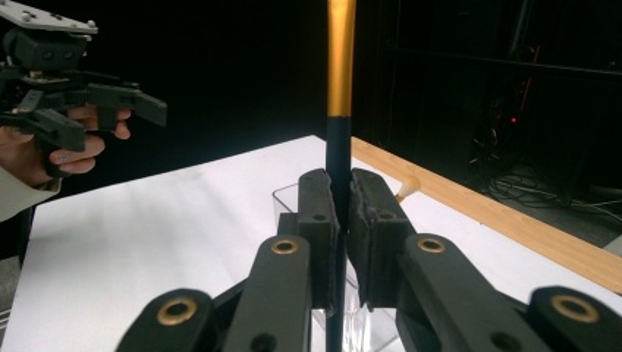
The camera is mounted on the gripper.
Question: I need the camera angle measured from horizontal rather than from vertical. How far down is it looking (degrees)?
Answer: 27 deg

